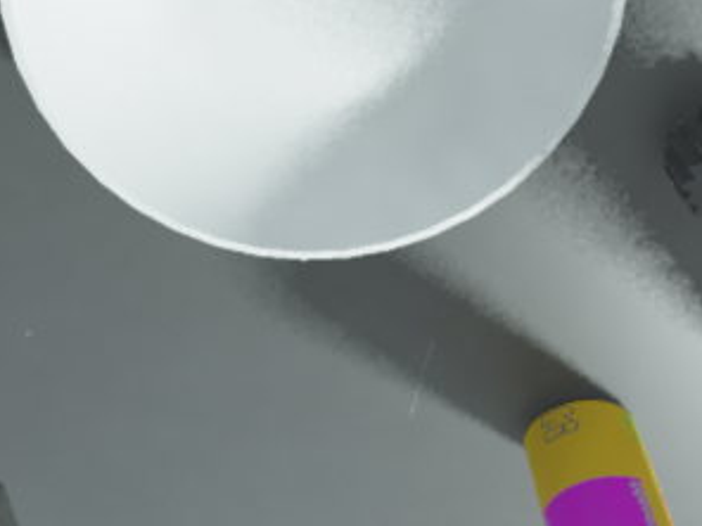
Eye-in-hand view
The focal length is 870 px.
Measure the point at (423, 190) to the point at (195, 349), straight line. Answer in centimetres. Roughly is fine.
14

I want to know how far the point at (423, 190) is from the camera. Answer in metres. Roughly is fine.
0.31

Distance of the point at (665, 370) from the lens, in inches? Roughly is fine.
16

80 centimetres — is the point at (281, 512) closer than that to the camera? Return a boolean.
True

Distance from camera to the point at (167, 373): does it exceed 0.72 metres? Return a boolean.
False

